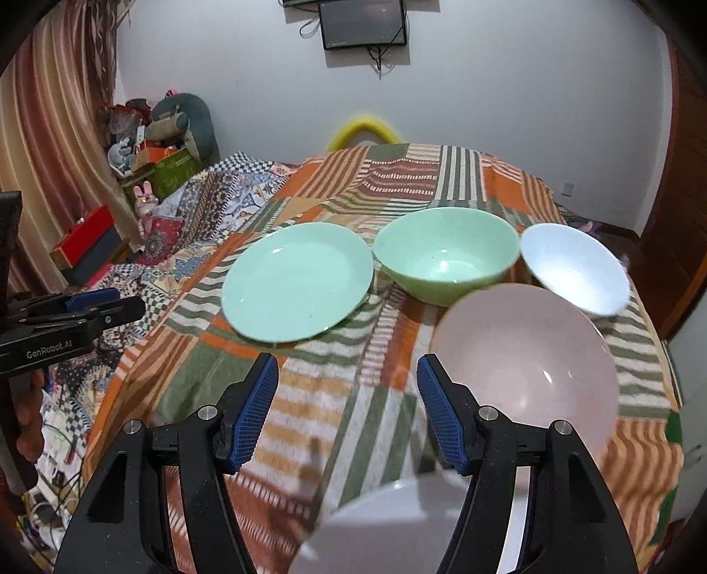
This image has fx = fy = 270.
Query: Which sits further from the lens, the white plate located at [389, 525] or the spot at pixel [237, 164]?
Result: the spot at pixel [237, 164]
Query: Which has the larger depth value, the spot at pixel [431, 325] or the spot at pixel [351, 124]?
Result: the spot at pixel [351, 124]
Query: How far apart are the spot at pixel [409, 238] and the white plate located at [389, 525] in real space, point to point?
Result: about 10.7in
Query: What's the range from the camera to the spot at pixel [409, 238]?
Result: about 11.6in
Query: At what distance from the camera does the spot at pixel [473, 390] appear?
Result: about 7.3in
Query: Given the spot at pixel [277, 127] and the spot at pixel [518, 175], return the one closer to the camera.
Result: the spot at pixel [518, 175]
